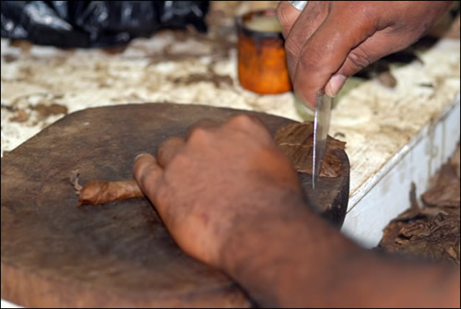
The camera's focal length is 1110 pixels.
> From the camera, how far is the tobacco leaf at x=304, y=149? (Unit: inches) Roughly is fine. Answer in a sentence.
The camera sees the tobacco leaf at x=304, y=149 at a depth of 33 in.
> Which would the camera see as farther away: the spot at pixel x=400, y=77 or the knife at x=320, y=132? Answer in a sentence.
Given the spot at pixel x=400, y=77 and the knife at x=320, y=132, the farther one from the lens is the spot at pixel x=400, y=77.
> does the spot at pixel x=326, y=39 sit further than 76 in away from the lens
no
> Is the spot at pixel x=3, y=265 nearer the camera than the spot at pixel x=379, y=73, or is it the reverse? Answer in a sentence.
Weighing the spot at pixel x=3, y=265 against the spot at pixel x=379, y=73 for camera distance, the nearer is the spot at pixel x=3, y=265.
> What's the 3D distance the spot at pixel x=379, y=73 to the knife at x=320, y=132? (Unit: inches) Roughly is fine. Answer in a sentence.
distance from the spot at pixel x=379, y=73 to the knife at x=320, y=132 is roughly 15 in
